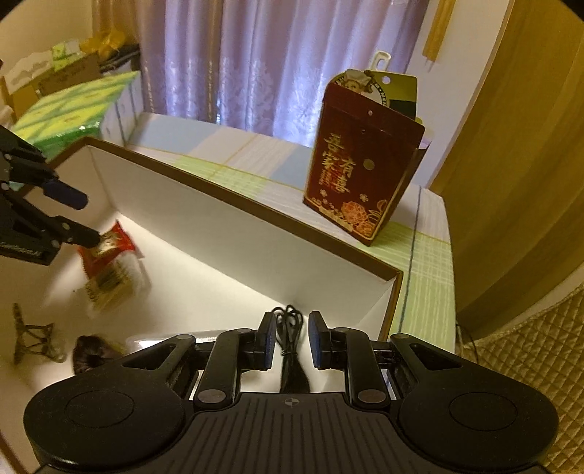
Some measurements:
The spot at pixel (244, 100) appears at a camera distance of 1.21 metres.
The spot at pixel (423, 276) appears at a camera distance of 0.31 metres.
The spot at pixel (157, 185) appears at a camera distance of 0.21 metres.
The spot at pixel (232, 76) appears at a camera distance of 1.11 metres.
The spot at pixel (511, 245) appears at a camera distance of 0.44 metres.
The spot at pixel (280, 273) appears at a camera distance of 0.22 metres.
